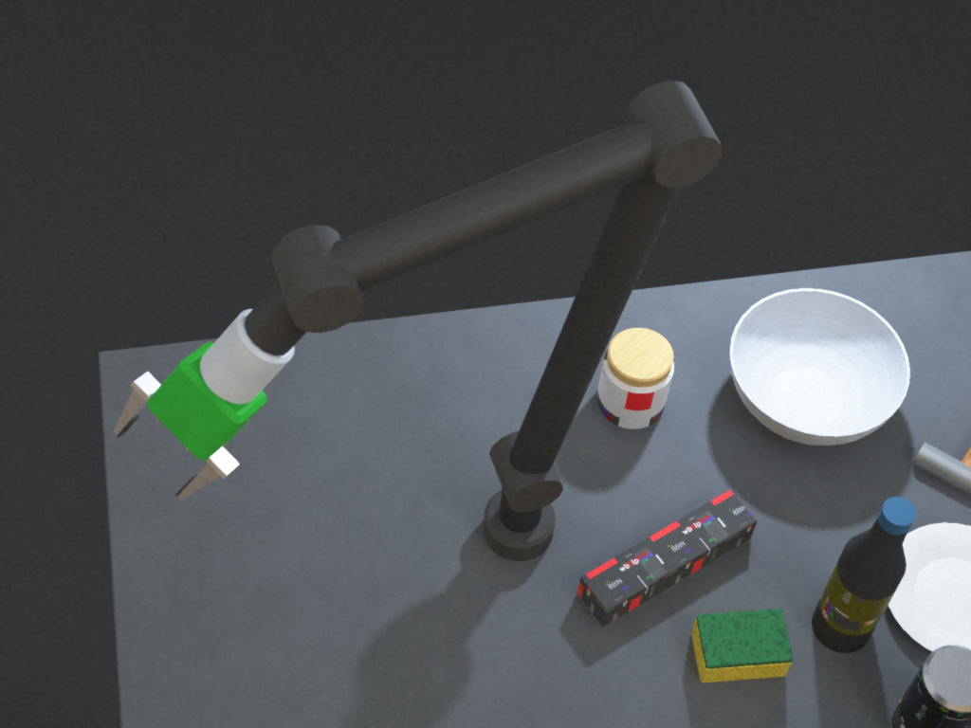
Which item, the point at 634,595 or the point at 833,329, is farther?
the point at 833,329

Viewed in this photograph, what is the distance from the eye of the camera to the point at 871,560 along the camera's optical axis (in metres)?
1.525

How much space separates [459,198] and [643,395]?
0.549 meters

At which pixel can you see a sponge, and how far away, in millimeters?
(741, 646), 1610 millimeters

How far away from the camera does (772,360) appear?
1.843m

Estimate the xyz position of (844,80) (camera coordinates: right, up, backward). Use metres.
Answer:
(0.722, 0.572, -3.351)

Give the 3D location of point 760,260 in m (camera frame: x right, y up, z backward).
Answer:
(0.507, 0.192, -3.073)

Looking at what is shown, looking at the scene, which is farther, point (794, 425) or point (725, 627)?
point (794, 425)

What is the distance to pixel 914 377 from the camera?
6.073 ft

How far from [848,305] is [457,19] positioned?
1758 mm

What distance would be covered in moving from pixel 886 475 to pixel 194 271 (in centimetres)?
157.1

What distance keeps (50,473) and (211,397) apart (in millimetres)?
1530

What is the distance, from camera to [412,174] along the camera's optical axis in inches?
124.04

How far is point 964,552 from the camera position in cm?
171.8

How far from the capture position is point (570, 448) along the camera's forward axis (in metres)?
1.776

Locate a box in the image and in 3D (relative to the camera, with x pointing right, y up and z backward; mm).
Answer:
(666, 557), at (181, -194, -1665)

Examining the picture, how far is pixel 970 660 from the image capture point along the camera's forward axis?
152.2 centimetres

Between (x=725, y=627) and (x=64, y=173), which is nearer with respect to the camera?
(x=725, y=627)

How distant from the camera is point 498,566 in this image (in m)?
1.691
